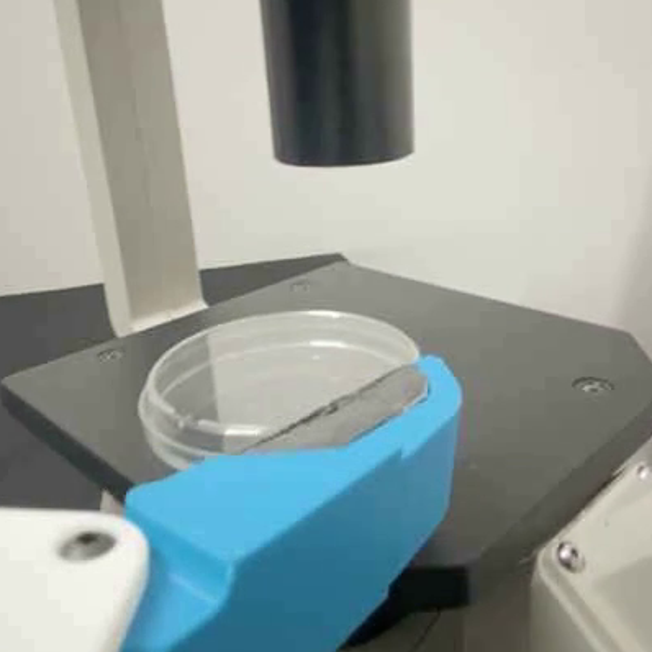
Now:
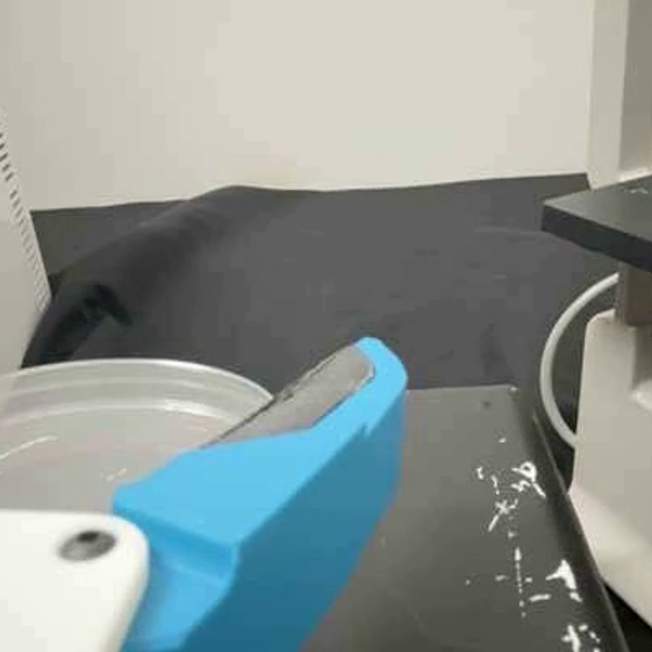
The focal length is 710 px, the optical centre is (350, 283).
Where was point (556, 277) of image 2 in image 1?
hidden
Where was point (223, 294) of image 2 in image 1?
out of view
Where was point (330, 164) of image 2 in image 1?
out of view
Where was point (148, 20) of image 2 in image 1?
out of view
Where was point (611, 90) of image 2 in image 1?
[112, 241]
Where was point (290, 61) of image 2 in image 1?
out of view
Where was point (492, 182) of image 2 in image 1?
hidden
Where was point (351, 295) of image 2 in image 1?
out of view
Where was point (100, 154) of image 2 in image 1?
out of view
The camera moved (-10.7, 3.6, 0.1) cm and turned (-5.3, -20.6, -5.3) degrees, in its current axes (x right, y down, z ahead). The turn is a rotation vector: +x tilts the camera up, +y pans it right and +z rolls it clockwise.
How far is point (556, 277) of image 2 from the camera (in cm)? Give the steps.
Same point in image 1: hidden, so can't triangulate
Estimated depth ≈ 67.9 cm
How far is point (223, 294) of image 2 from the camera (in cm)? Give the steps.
Same point in image 1: out of view, so can't triangulate
Estimated depth ≈ 71.5 cm
